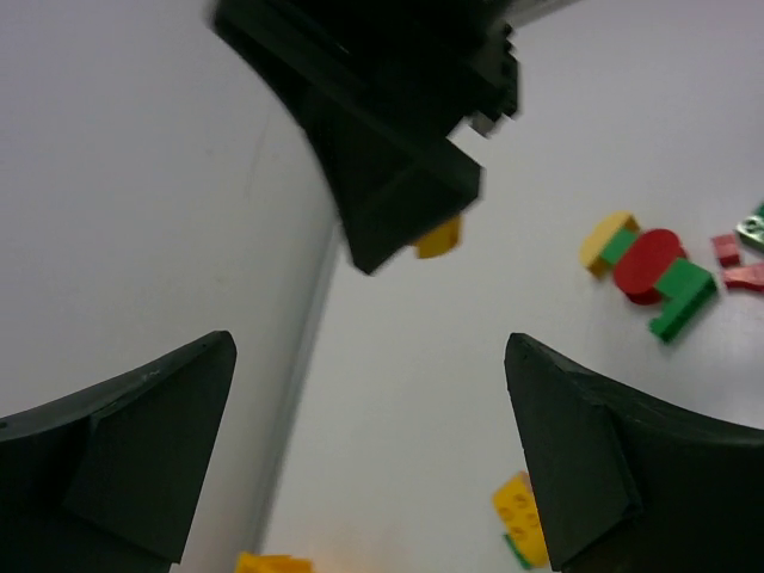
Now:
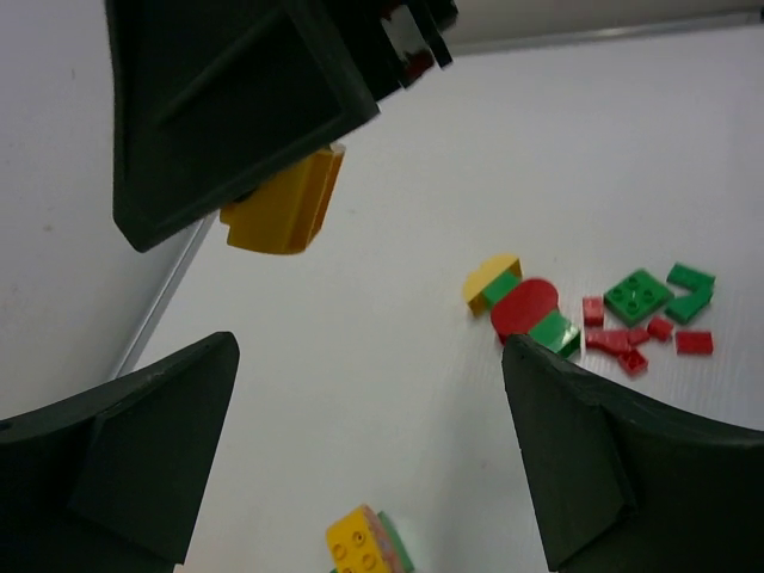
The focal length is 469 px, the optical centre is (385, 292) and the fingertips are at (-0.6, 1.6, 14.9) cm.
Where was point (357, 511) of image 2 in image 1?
[515, 477]
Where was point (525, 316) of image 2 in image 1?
[649, 270]
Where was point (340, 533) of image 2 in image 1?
[504, 497]
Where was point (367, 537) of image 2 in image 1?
[528, 499]
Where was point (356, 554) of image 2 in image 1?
[521, 514]
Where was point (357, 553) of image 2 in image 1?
[521, 513]
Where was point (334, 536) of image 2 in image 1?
[499, 501]
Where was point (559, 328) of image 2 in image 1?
[687, 275]
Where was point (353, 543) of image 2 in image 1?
[516, 505]
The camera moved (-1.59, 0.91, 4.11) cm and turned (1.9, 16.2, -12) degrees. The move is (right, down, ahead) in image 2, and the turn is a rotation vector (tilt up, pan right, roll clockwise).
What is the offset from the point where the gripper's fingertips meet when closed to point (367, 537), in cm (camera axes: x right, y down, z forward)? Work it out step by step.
In image 1: (528, 499)
Lens distortion: small, but the shift is too small to rely on once the turn is undone
Depth by eye ≈ 31.2 cm
Right of the camera ≈ -1.2 cm
Down from the camera ≈ 16.5 cm
Offset = (right, down, depth) - fingertips = (-1.2, 16.5, 31.2) - (-0.6, 1.6, 14.9) = (-0.6, 14.9, 16.3) cm
Is that point where the fingertips would close? no
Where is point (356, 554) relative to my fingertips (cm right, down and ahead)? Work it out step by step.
In image 1: (521, 514)
Lens distortion: small, but the shift is too small to rely on once the turn is undone
Depth by eye ≈ 30.9 cm
Right of the camera ≈ -1.9 cm
Down from the camera ≈ 17.5 cm
Offset = (right, down, depth) - fingertips = (-1.9, 17.5, 30.9) - (-0.6, 1.6, 14.9) = (-1.3, 15.9, 16.0) cm
Is that point where the fingertips would close? no
